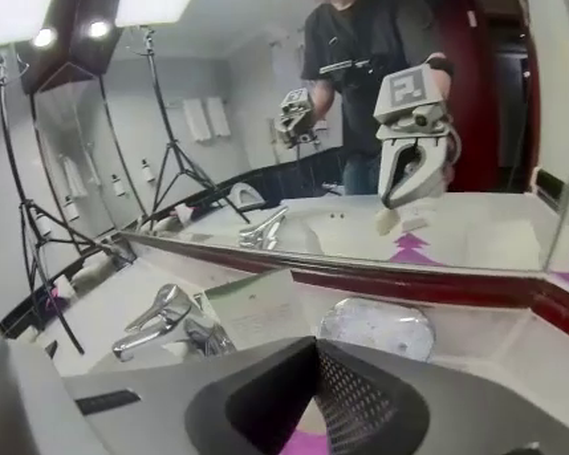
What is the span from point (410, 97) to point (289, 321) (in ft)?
1.067

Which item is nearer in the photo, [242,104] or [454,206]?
[454,206]

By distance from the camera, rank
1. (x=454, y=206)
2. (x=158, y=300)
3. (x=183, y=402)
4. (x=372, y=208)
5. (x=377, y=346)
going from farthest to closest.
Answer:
(x=372, y=208) → (x=454, y=206) → (x=158, y=300) → (x=377, y=346) → (x=183, y=402)

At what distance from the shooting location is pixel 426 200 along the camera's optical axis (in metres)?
0.525

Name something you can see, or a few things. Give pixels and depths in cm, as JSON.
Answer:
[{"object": "silvery dish", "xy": [376, 329], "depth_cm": 16.1}]

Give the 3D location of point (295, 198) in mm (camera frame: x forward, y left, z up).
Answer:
(2040, -105, 300)

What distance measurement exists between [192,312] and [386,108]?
43.3 cm

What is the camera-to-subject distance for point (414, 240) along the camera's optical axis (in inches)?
14.99

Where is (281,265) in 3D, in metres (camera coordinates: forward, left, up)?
(0.245, 0.004, -0.048)

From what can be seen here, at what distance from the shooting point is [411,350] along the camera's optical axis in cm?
12.9

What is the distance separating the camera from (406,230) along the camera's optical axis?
16.74 inches

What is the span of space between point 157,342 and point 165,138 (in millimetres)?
1622

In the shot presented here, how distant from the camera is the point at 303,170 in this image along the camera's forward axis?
1925 millimetres

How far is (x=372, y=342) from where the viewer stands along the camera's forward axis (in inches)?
6.00

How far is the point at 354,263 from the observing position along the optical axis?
0.606 feet

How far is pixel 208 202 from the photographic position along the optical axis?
5.804 ft

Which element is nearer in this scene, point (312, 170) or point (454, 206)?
point (454, 206)

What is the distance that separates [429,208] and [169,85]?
1984 mm
